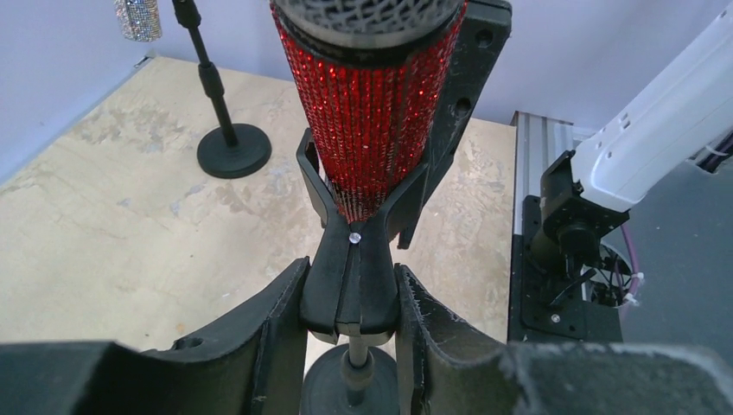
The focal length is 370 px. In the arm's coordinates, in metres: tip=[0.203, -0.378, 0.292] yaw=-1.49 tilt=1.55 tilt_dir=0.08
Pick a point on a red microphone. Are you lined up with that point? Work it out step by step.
Red microphone: at (367, 47)
Spot straight below the gripper: (352, 271)
Gap right in the image: about 0.005 m
Gap up in the image: about -0.004 m
Image right, in the arm's axes = (cos(yaw), sin(yaw)) = (cos(-1.49), sin(-1.49)) = (0.081, -0.997)
Image up, in the arm's axes = (-sin(yaw), cos(yaw)) = (0.997, 0.081)
Move = gap right * image right + gap up * image up = 0.005 * (0.081, -0.997) + (-0.004) * (0.997, 0.081) = (-0.004, -0.005) m
Target = tip + move = (0.203, -0.378) + (-0.004, -0.005) = (0.199, -0.383) m
Distance to move = sqrt((-0.004)^2 + (-0.005)^2) = 0.006 m
Lined up (within 0.02 m)? 0.006 < 0.02, so yes
